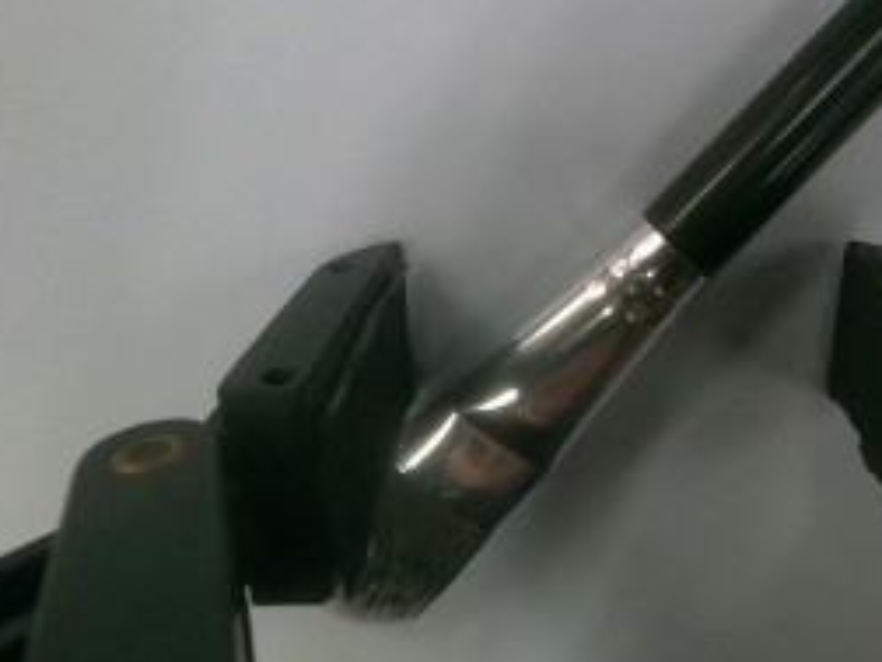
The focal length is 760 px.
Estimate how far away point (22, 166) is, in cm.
9.8
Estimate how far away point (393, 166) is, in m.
0.099
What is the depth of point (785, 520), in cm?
10.8
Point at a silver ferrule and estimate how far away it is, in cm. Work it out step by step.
Pixel: (484, 439)
Opposite edges: (435, 493), (664, 242)
Span in pixels = sqrt((664 - 435)^2 + (493 - 242)^2) = 340 px
True span: about 3.8 cm
Distance = focal length * true span / span in pixels = 760 * 3.8 / 340 = 8.5 cm
